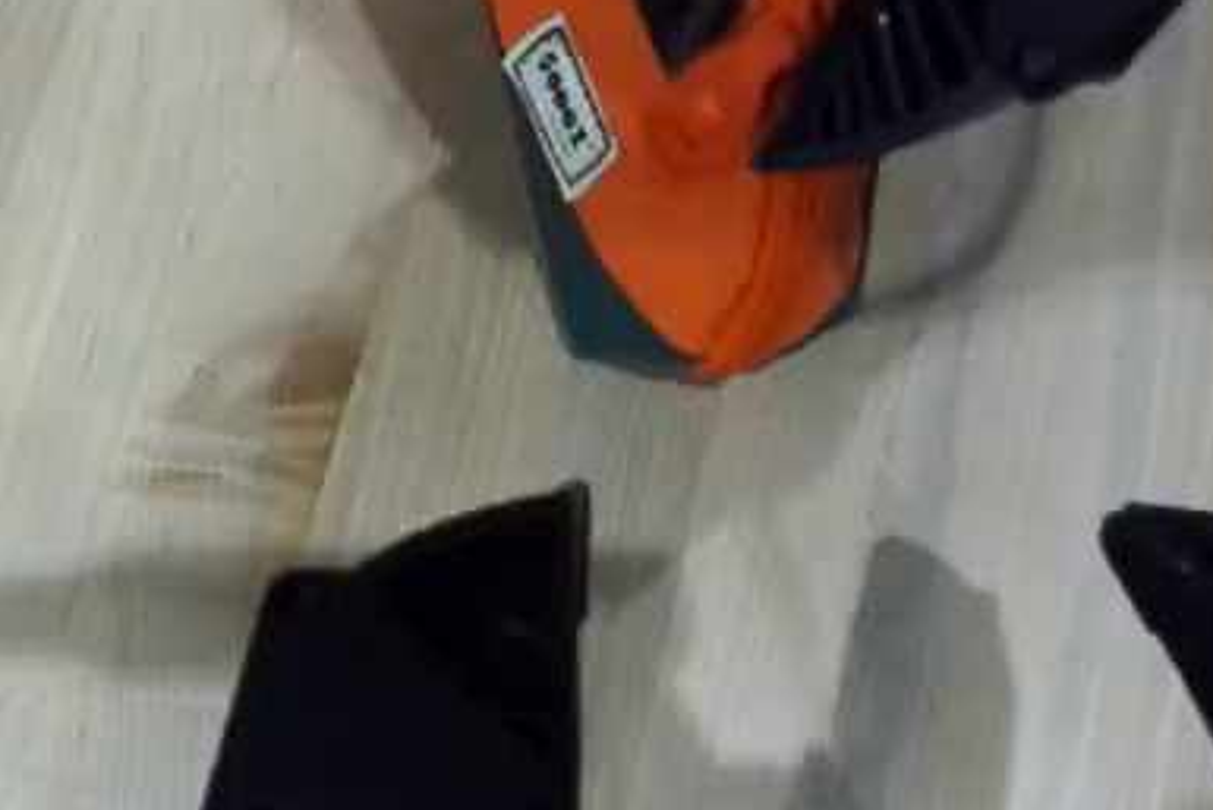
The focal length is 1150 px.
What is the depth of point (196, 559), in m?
0.27
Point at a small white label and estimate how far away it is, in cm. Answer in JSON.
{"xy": [543, 64], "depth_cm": 26.4}
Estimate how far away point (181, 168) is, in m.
0.29
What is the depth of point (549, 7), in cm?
26.0
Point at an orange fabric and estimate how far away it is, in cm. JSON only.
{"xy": [723, 241], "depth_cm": 24.2}
